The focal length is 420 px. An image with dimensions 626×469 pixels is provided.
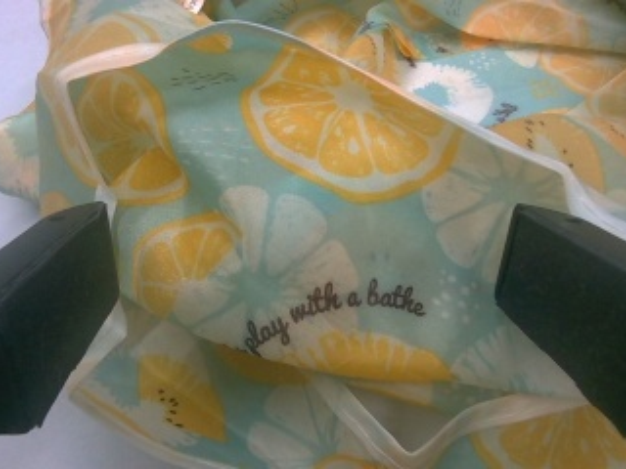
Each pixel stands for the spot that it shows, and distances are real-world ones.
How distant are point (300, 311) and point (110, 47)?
2.75 inches

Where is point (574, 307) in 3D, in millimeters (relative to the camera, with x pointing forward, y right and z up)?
(72, 42, -12)

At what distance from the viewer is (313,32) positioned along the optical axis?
179 millimetres

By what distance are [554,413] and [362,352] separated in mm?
44

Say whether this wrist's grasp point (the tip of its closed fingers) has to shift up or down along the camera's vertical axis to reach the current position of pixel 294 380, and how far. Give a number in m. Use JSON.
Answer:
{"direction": "down", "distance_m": 0.027}

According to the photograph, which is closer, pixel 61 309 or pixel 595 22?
pixel 61 309

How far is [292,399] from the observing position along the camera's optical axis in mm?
97

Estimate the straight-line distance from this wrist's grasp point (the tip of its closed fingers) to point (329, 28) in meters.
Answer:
0.117

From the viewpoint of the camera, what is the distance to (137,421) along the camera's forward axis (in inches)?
3.62

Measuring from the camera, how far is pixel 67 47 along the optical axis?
93 millimetres

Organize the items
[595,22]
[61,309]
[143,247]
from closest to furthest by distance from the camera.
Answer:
[61,309], [143,247], [595,22]

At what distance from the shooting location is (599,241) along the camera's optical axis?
0.073 meters

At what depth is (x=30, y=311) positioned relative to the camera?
0.198 ft

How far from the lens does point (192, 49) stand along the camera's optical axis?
9.1 cm

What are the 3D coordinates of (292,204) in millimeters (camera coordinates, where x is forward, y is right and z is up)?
(86, -4, 6)

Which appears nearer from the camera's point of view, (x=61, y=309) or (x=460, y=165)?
(x=61, y=309)

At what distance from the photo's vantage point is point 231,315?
0.281 feet

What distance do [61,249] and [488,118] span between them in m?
0.158

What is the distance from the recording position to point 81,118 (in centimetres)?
9.3

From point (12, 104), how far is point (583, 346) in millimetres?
226

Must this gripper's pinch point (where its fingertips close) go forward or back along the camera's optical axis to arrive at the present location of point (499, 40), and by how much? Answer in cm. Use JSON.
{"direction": "forward", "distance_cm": 8.3}

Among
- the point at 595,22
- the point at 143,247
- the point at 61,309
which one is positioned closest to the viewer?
the point at 61,309

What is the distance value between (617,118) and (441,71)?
67 millimetres

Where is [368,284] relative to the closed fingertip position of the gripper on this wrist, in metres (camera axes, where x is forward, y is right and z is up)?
(-0.025, 0.011, -0.004)

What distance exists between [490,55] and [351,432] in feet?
0.568

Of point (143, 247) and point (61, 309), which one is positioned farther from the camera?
point (143, 247)

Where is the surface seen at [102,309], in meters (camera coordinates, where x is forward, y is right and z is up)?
(0.081, -0.042, -0.015)
